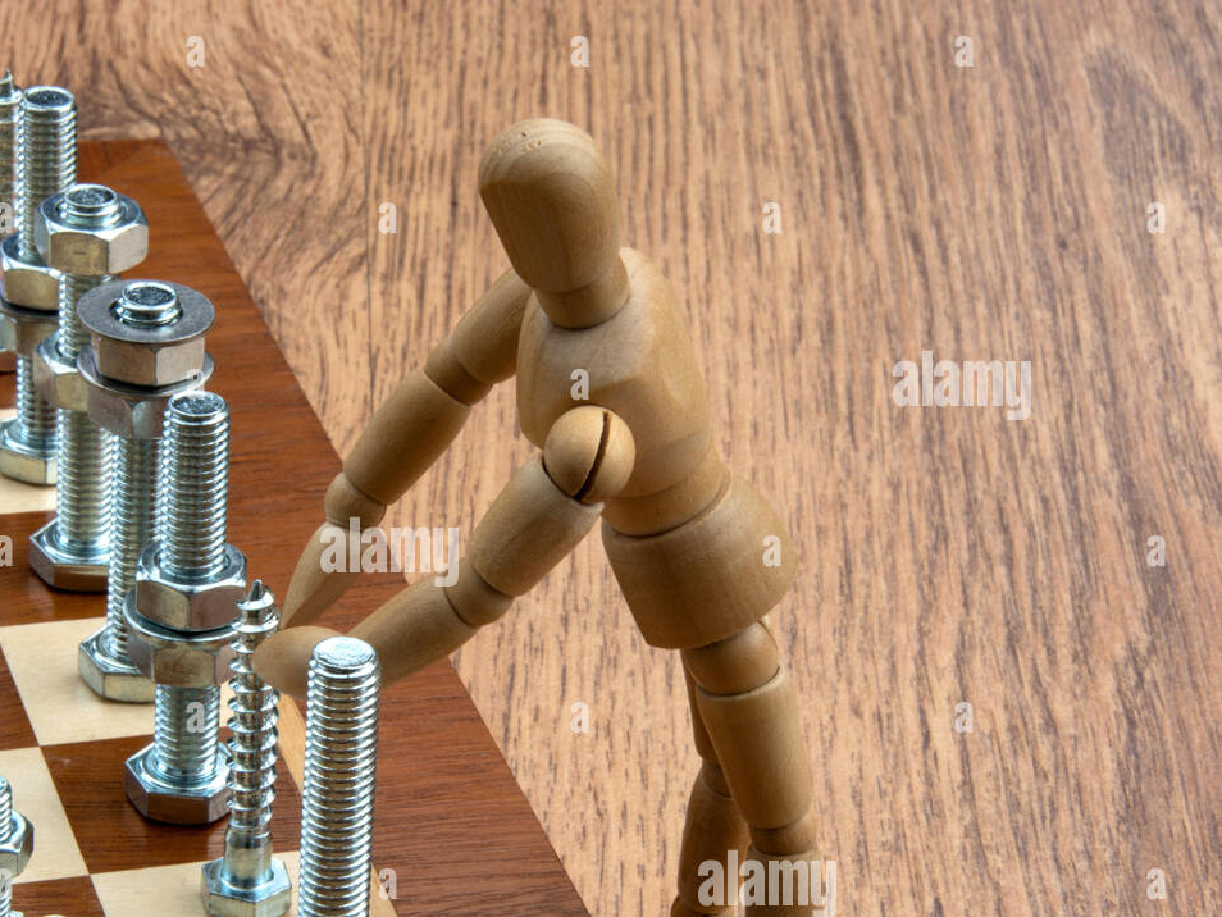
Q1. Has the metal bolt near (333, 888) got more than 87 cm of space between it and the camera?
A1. No

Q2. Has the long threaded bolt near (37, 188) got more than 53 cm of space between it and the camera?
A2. Yes

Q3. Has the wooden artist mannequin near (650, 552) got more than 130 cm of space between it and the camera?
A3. No

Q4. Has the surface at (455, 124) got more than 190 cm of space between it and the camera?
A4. No

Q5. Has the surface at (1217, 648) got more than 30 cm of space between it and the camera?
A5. Yes

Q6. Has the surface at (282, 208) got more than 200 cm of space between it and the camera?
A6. No

